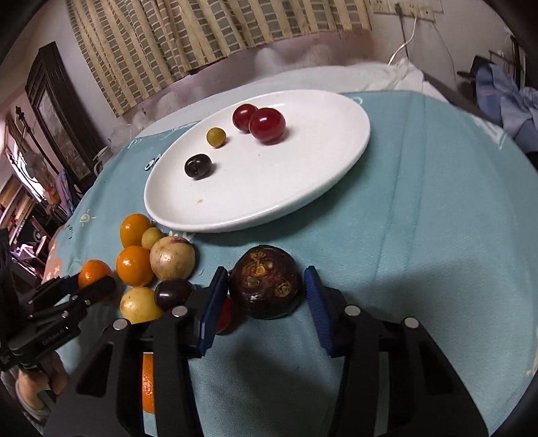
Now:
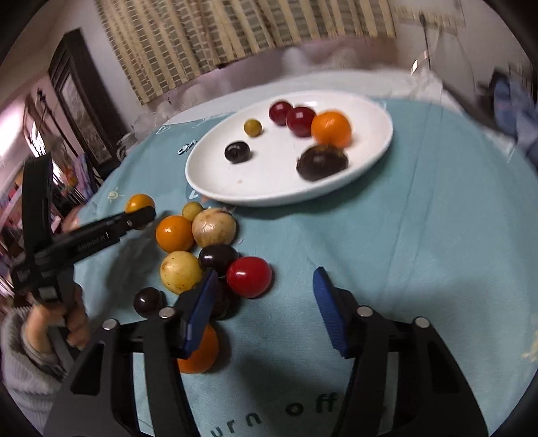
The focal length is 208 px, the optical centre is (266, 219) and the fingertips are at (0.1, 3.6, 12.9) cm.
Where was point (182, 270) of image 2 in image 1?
[139, 309]
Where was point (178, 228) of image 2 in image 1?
[135, 260]
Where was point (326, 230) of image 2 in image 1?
[296, 255]
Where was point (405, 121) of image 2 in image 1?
[384, 116]
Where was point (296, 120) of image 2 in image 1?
[259, 125]
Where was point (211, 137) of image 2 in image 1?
[172, 151]
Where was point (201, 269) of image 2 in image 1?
[158, 307]
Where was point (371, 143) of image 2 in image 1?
[346, 144]
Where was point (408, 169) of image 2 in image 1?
[391, 172]
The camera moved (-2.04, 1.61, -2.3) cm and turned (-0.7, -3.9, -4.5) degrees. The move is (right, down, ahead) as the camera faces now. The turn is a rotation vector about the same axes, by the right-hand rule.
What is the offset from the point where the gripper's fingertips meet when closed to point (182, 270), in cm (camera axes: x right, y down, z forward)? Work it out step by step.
Same point in image 1: (139, 309)
Lens distortion: too large to triangulate
Depth by eye: about 14.1 cm
Right of the camera: about -6.2 cm
Down from the camera: about 3.7 cm
From the fingertips = (right, down, depth) - fingertips = (-6.2, 3.7, 14.1) - (0.1, 3.6, 12.9) = (-6.3, 0.1, 1.2) cm
Is that point where the fingertips would close? no
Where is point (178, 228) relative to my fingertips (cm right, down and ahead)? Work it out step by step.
Same point in image 1: (135, 260)
Lens distortion: too large to triangulate
Depth by eye: about 17.5 cm
Right of the camera: about -7.9 cm
Down from the camera: about 0.7 cm
From the fingertips = (right, down, depth) - fingertips = (-7.9, 0.7, 17.5) - (0.1, 3.6, 12.9) = (-8.0, -2.9, 4.6) cm
Is that point where the fingertips would close? no
